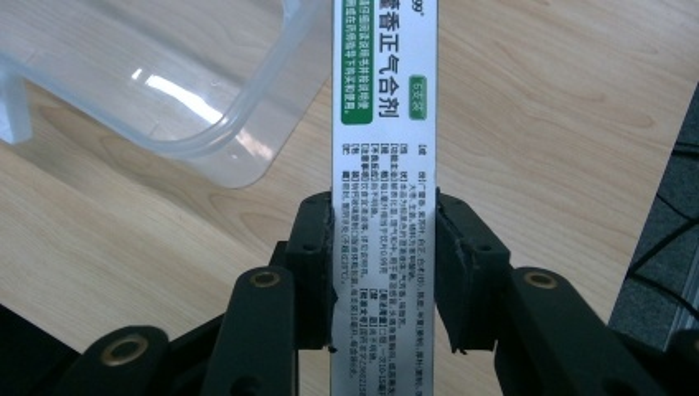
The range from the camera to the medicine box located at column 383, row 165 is 9.6 cm.
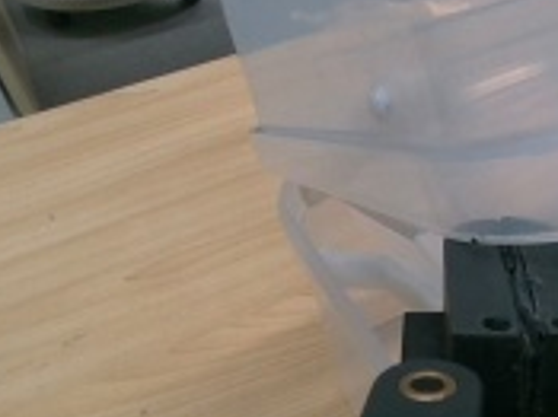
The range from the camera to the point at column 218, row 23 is 188.4 cm.
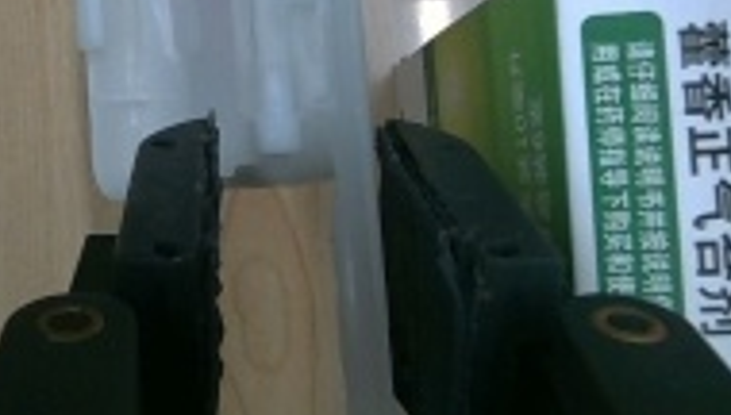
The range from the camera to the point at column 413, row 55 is 18.2 cm.
